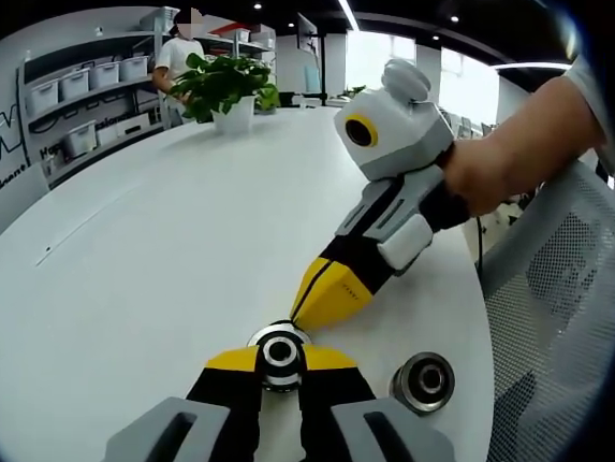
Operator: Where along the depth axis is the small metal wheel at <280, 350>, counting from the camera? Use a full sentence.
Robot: The camera depth at the small metal wheel at <280, 350> is 0.117 metres.
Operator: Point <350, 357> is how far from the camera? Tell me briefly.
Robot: The image puts point <350, 357> at a depth of 0.135 metres.
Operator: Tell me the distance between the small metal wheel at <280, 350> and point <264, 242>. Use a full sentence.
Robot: The actual distance between the small metal wheel at <280, 350> and point <264, 242> is close to 0.129 metres.
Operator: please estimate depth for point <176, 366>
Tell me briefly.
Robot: The distance between the lens and point <176, 366> is 0.115 metres.
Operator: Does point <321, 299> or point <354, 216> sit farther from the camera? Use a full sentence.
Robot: Between point <321, 299> and point <354, 216>, the one lying at greater depth is point <354, 216>.
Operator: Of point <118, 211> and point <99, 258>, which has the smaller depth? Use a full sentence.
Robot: Point <118, 211> and point <99, 258> differ in depth, and the closer of them is point <99, 258>.
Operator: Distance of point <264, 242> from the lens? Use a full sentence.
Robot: In this image, the depth of point <264, 242> is roughly 0.229 metres.
